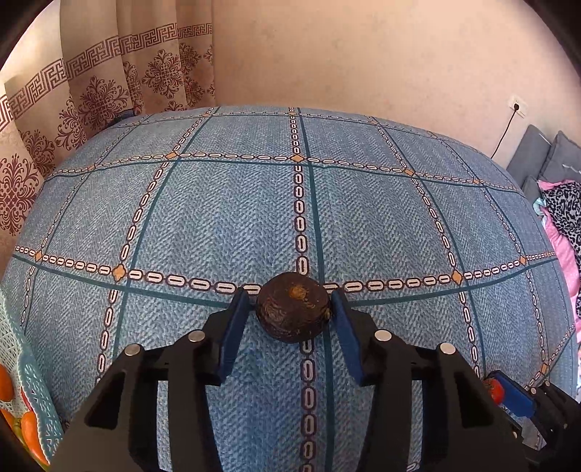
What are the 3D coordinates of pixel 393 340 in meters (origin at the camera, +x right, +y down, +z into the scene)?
(0.040, 0.039, 0.072)

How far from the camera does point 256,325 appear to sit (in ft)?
0.38

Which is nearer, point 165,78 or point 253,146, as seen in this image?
point 253,146

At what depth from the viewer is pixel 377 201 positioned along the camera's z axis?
0.579 feet

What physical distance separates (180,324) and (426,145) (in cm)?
35.8

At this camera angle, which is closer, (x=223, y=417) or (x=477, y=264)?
(x=223, y=417)

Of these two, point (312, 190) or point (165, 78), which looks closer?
point (312, 190)

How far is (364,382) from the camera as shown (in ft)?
0.20

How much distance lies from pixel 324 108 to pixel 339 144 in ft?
2.38

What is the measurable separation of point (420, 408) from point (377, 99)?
99.0 cm

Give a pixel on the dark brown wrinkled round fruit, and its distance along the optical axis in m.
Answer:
[292, 307], 0.103 m

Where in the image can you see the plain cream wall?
(363, 55)

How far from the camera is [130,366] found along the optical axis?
54mm

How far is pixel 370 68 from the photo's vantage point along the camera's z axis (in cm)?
64.3

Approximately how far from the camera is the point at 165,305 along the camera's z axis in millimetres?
113

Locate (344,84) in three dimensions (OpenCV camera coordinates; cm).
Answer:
(22.3, -60.9, 71.5)

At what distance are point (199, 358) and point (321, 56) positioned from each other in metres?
0.94

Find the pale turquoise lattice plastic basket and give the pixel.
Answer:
[25, 367]

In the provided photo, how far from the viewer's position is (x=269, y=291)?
0.11 metres

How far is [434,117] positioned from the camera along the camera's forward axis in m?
0.75
